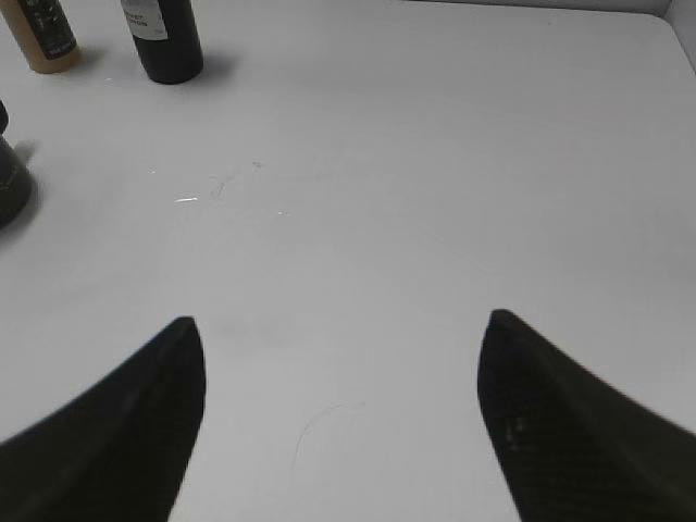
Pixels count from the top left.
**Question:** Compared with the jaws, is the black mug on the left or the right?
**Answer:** left

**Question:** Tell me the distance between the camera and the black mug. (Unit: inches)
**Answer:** 16.1 inches

